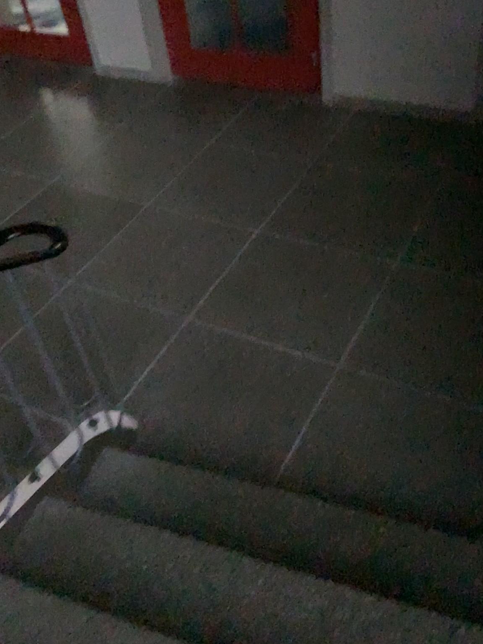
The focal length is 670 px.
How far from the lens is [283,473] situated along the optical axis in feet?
7.80

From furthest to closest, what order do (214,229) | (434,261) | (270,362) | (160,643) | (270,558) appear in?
(214,229) > (434,261) > (270,362) > (270,558) > (160,643)

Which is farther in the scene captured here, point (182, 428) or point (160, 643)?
point (182, 428)

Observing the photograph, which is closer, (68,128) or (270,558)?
(270,558)

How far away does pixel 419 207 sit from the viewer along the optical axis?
11.1 feet

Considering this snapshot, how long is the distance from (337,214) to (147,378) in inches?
52.4

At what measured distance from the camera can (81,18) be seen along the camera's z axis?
4.71 meters

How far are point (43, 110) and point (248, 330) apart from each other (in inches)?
106

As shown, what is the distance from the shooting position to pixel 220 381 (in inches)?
108

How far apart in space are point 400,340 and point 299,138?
172cm

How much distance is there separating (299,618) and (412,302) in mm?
1554

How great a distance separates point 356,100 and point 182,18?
133 cm

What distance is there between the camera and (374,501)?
2251 mm

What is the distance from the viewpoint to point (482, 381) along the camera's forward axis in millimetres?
2568

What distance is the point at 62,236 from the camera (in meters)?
3.52

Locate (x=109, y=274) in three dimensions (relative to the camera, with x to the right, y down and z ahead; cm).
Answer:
(-64, -23, 327)

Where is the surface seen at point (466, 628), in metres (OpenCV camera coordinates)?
(0.56, 0.75, 1.69)

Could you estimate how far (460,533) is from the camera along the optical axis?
209cm

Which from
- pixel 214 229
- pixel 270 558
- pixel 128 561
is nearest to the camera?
pixel 128 561

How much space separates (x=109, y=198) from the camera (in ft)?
12.3

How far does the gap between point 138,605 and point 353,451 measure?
977mm

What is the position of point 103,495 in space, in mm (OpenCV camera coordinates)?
(-440, 551, 2176)
